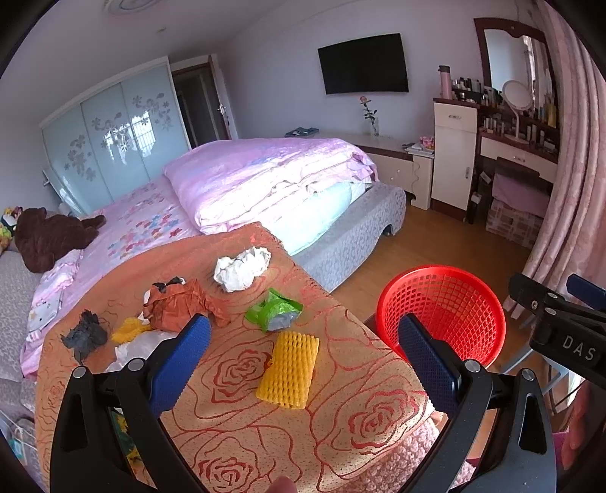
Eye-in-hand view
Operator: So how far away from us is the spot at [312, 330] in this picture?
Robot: Roughly 25.1 cm.
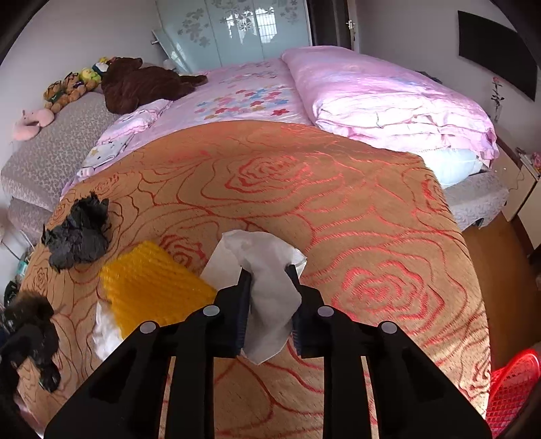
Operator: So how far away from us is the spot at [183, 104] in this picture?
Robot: Roughly 92.3 cm.
